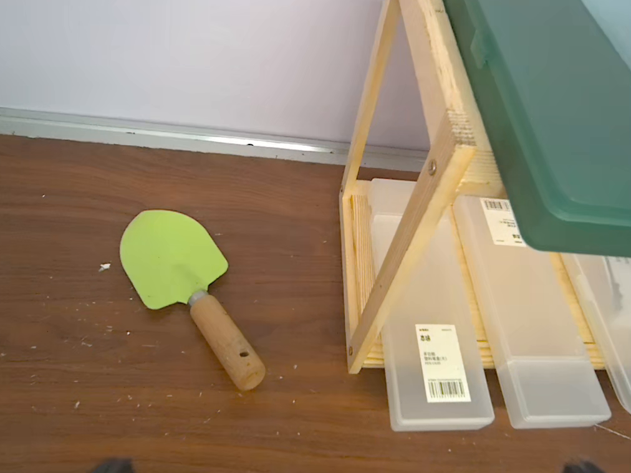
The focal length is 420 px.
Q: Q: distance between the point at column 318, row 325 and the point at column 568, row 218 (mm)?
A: approx 254 millimetres
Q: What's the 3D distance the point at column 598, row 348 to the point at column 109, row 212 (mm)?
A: Roughly 450 millimetres in a straight line.
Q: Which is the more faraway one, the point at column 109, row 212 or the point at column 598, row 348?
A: The point at column 109, row 212, it's more distant.
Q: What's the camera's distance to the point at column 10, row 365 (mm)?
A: Roughly 324 millimetres from the viewpoint.
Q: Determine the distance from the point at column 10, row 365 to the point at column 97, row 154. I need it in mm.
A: I'd say 199 millimetres.
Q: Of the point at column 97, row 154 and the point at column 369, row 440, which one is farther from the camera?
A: Looks like the point at column 97, row 154.
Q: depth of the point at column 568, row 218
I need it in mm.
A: Somewhere near 135 millimetres.
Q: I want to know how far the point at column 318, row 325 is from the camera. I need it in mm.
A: Close to 364 millimetres.
